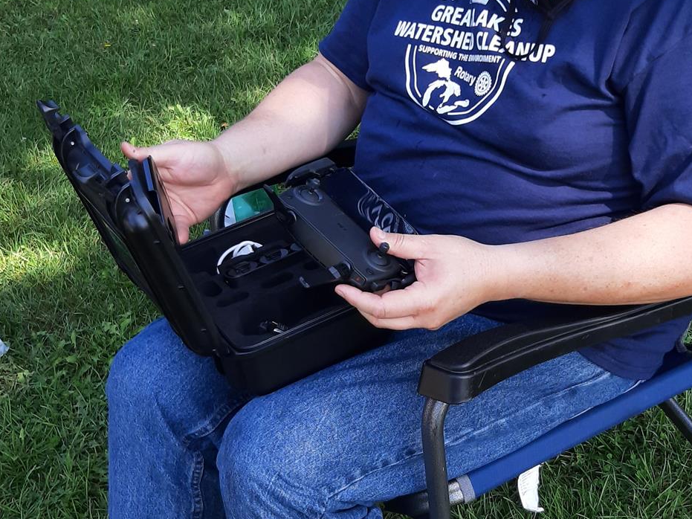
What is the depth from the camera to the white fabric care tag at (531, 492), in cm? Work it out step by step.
Edge pixels: (532, 467), (536, 513)
True span across the line of sight: about 8.5 cm
Apparent span = sqrt((536 - 532)^2 + (513 - 467)^2) = 46 px
Focal length: about 1090 px
Distance = focal length * true span / apparent span = 1090 * 8.5 / 46 = 201.4 cm
